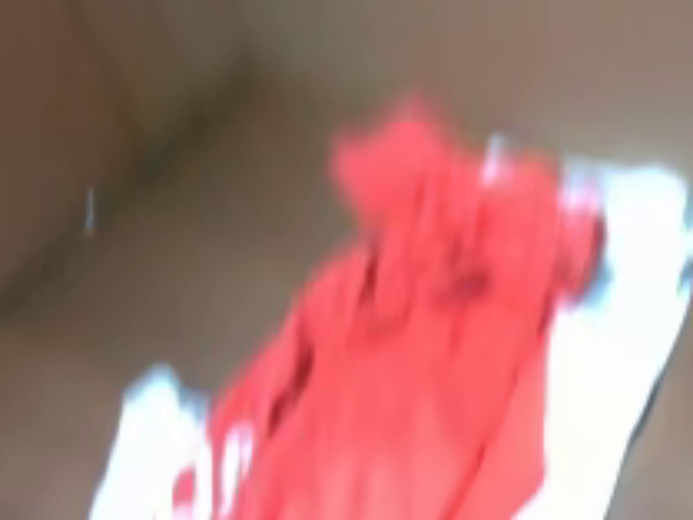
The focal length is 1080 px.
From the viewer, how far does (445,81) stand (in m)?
0.760

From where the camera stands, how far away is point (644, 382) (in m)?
0.635

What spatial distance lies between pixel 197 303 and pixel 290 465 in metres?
0.164

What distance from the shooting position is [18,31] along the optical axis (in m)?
0.738

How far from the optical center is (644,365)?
2.107 feet

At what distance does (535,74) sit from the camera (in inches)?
27.30

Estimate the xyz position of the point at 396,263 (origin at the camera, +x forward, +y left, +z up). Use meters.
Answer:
(0.674, -0.033, -0.002)

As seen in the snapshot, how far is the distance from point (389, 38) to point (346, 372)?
0.797 ft

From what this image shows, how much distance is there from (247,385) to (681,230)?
293 millimetres

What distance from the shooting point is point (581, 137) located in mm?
716

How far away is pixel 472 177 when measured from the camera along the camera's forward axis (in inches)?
29.46

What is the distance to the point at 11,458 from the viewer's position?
0.704 metres

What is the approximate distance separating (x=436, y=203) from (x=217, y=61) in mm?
246

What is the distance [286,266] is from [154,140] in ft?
0.550

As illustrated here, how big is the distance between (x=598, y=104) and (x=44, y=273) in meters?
0.390

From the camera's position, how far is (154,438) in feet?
2.241

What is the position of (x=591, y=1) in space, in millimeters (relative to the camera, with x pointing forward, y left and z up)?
(609, -140, 149)

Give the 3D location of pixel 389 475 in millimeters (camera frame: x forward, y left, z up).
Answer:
(619, -26, -122)
